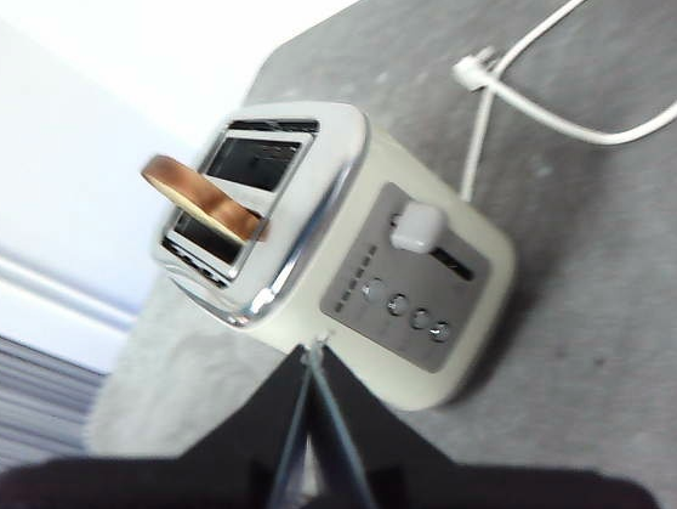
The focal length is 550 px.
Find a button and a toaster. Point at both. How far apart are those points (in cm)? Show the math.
Button: pixel (399, 304), depth ≈ 32.6 cm
Toaster: pixel (367, 261), depth ≈ 30.8 cm
Offset in the image plane ≈ 3.3 cm
Depth offset = 32.6 - 30.8 = 1.8 cm
Total distance = sqrt(offset in the image plane^2 + depth offset^2) = sqrt(3.3^2 + 1.8^2) = 3.8 cm
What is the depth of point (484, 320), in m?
0.362
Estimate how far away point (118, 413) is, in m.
0.817
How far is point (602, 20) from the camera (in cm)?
45.9
